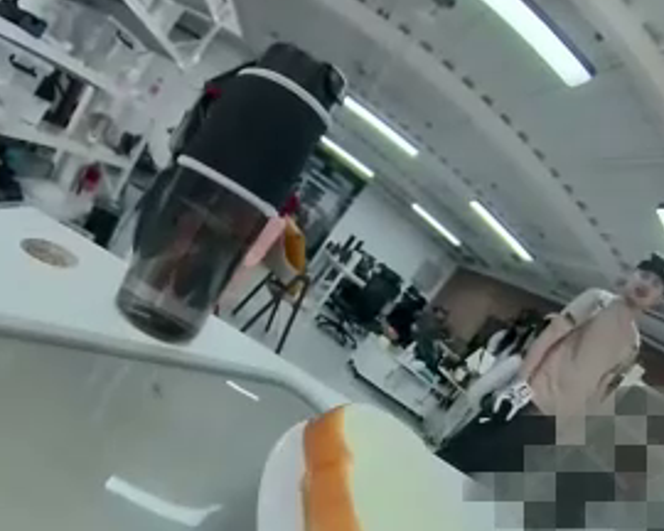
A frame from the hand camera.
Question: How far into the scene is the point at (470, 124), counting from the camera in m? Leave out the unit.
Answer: 4.018

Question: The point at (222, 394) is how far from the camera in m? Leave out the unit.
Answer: 0.278

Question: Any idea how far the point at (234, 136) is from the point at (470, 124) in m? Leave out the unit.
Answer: 4.286

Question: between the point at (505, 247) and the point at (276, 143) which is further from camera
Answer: point at (505, 247)

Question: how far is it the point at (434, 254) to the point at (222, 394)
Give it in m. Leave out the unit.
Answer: 5.295

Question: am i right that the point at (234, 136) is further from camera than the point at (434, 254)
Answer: No.

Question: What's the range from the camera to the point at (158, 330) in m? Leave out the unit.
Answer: 0.295

